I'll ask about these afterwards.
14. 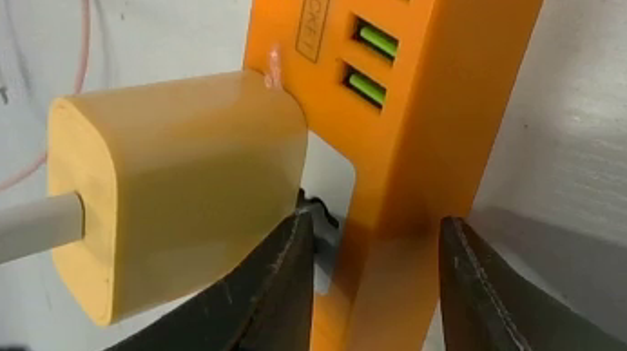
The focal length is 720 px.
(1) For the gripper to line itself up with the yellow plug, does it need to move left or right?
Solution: Left
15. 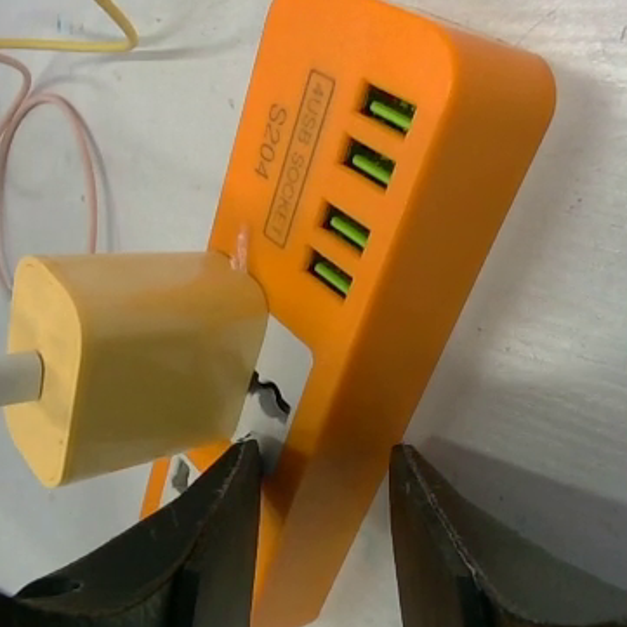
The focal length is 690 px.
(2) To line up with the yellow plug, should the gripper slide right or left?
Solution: Left
